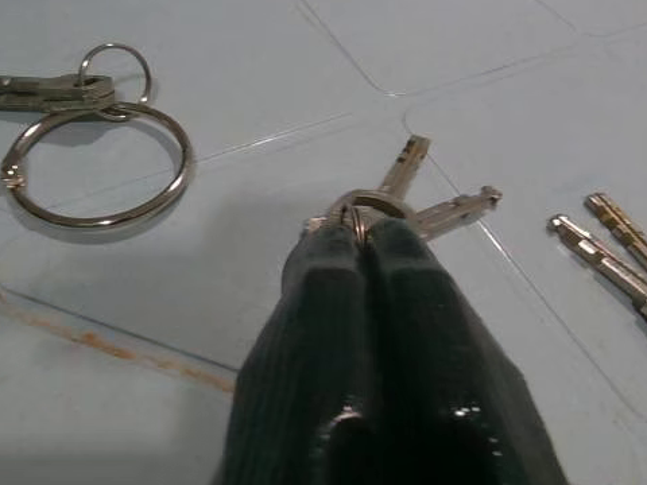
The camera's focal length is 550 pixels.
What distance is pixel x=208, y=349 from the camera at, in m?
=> 0.106m, roughly.
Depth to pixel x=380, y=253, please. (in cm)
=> 8.5cm or so.
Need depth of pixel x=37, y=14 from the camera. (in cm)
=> It's roughly 16.2cm from the lens.
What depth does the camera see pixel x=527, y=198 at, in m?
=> About 0.147m.
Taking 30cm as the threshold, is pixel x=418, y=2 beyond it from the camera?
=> No
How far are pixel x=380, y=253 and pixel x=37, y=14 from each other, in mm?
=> Roughly 143mm in a straight line.
